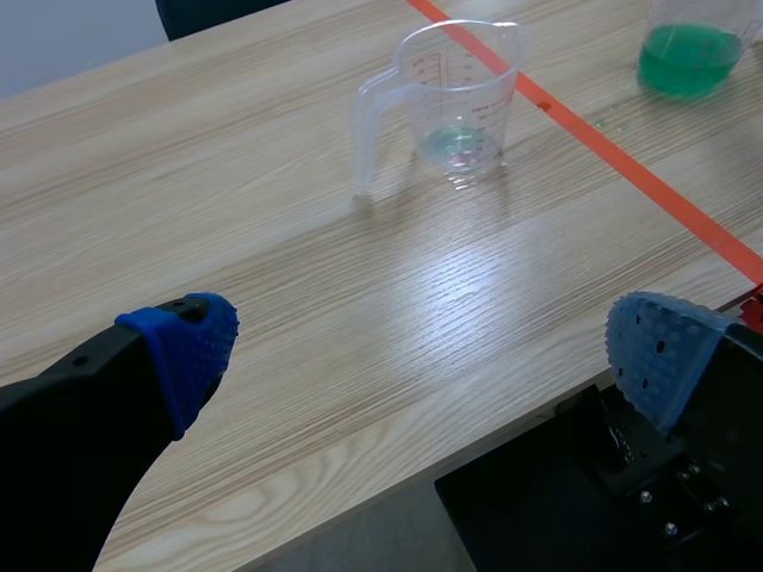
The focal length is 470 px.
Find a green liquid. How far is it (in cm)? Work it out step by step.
Location: (687, 58)
Opposite edges: (682, 96), (697, 25)
Apparent span = sqrt((697 - 682)^2 + (96 - 25)^2) = 73 px
Physical span: about 5.8 cm
Distance from the camera = focal length * physical span / apparent span = 470 * 5.8 / 73 = 37.3 cm
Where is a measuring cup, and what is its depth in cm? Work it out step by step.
Location: (457, 98)
Opposite edges: (354, 105), (508, 105)
Apparent span = 508 - 354 = 154 px
Physical span: about 11.0 cm
Distance from the camera = focal length * physical span / apparent span = 470 * 11.0 / 154 = 33.6 cm
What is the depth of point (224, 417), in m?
0.291
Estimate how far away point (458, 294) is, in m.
0.321
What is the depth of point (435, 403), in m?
0.280
